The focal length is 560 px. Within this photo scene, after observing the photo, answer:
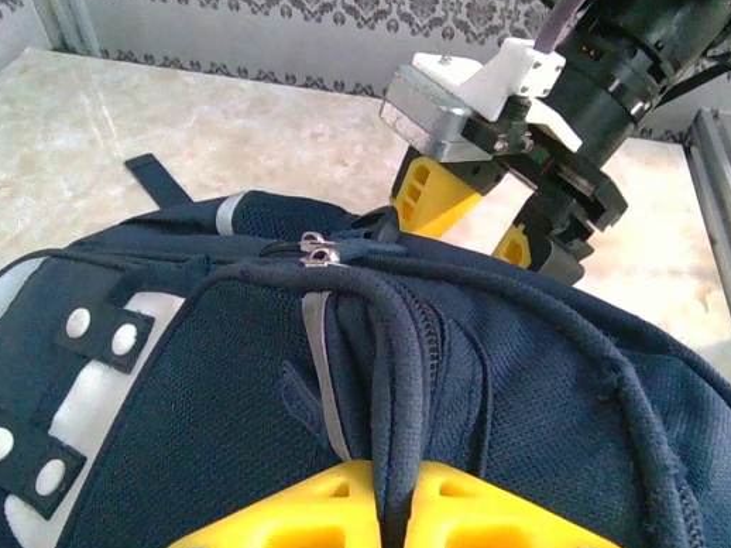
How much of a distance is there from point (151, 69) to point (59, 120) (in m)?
0.118

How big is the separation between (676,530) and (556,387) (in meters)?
0.032

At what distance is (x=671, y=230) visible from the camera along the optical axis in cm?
45.9

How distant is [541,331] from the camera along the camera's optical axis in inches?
4.67

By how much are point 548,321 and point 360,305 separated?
0.138 ft

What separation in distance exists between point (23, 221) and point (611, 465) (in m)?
0.476

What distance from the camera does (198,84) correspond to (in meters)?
0.592

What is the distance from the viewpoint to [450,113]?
8.26 inches

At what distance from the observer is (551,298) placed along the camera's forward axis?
12.1 cm

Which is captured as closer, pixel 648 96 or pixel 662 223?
pixel 648 96

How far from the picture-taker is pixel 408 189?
0.307 meters

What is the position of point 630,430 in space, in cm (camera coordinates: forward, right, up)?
(10.1, 5.0, -2.9)

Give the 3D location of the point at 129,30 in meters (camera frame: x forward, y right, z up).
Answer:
(0.672, -0.279, 0.288)

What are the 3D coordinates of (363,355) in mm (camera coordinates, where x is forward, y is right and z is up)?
(109, 0, -16)

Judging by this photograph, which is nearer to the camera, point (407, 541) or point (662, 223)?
point (407, 541)

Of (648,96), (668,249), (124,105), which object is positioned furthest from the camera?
(124,105)

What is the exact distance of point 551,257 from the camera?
250mm

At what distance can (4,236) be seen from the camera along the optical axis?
1.426 ft

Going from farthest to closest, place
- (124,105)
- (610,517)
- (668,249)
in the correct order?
(124,105)
(668,249)
(610,517)

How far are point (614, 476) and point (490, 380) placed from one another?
0.028 m

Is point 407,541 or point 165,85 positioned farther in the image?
point 165,85

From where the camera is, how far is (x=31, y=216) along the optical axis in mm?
451
